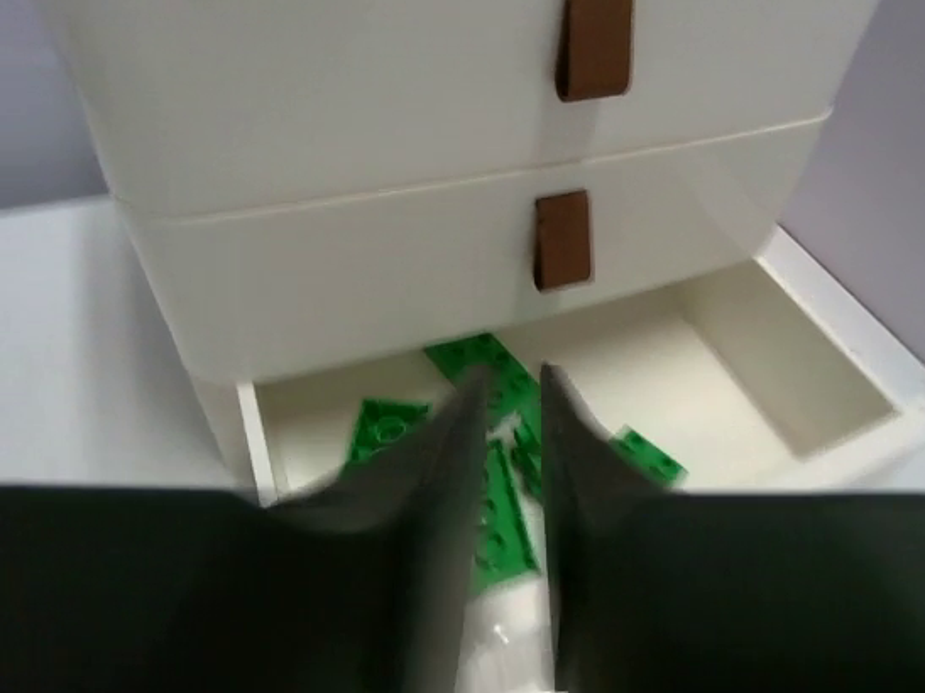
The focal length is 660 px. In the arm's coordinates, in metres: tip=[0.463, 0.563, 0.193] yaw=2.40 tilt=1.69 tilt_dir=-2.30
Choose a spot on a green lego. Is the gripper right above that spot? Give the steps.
Green lego: pixel (504, 558)
Where the gripper would land: (478, 635)
Gap right in the picture ~ 0.008 m
Gap up in the picture ~ 0.024 m
Picture right, in the arm's axes = (cos(yaw), sin(yaw)) = (cos(2.40), sin(2.40)) = (-0.737, 0.675)
Picture up, in the arm's axes = (-sin(yaw), cos(yaw)) = (-0.675, -0.737)
Move = gap right * picture right + gap up * picture up = 0.008 * (-0.737, 0.675) + 0.024 * (-0.675, -0.737) = (-0.022, -0.012) m
Goal = tip + move = (0.463, 0.563) + (-0.022, -0.012) = (0.441, 0.551) m
Length of the move = sqrt((-0.022)**2 + (-0.012)**2) = 0.025 m
Lined up (within 0.02 m)? 0.025 >= 0.02, so no
